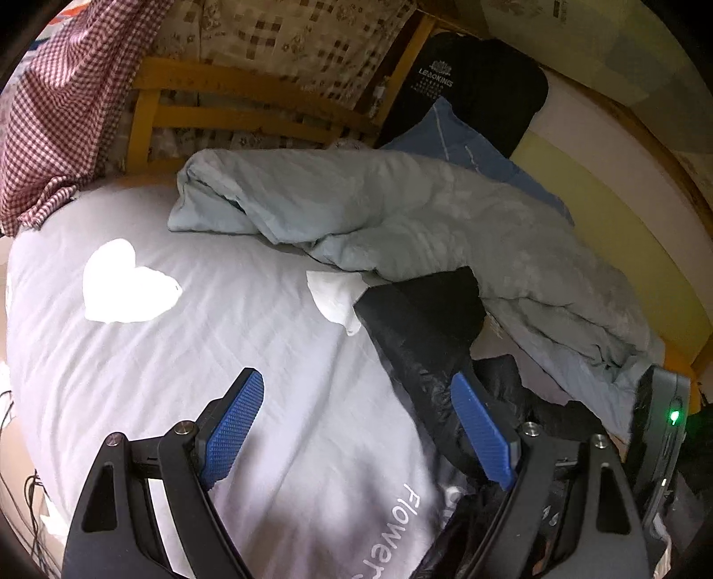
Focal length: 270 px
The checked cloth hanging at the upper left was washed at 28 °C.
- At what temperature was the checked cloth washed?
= It was washed at 28 °C.
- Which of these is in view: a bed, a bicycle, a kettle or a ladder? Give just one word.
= Bed
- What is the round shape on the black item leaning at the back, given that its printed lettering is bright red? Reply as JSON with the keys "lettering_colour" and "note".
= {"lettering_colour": "white", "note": "The lettering is white or pale, not bright red, and it sits below a small pale emblem."}
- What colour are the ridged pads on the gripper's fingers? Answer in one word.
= Blue
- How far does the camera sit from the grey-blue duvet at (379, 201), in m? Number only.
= 0.493
